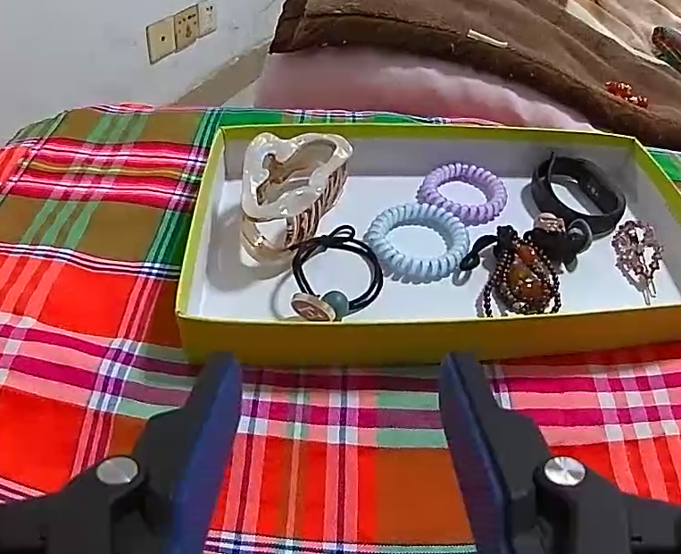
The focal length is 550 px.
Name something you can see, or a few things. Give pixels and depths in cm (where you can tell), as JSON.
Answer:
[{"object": "purple coil tie", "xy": [464, 192]}, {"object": "plaid-covered table", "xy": [346, 503], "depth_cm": 19.5}, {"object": "dark bead bracelet", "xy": [520, 280]}, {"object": "black hair tie", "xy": [337, 275]}, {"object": "sparkly clip", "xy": [638, 246], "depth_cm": 29.6}, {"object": "yellow-green box", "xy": [436, 338], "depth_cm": 22.5}]

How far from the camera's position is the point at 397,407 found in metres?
0.23

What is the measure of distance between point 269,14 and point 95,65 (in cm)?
66.4

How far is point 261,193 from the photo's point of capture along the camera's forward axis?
11.01 inches

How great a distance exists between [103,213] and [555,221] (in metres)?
0.26

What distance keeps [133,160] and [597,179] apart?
30.3 cm

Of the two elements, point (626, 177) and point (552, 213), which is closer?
point (552, 213)

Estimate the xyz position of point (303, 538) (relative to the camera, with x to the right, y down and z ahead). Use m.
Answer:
(-0.013, 0.096, 0.185)

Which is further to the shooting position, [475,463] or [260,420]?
[260,420]

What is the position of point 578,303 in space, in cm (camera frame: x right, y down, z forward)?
(12.3, 1.6, 26.7)

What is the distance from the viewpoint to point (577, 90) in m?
0.47

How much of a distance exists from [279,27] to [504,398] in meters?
0.47

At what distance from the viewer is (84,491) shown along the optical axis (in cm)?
7.3

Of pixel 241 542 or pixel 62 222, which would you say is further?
pixel 62 222

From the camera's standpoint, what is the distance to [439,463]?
0.21 meters

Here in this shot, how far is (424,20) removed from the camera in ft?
1.62

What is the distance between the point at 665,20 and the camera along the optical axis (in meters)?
0.76

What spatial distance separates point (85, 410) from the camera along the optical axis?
0.21 meters
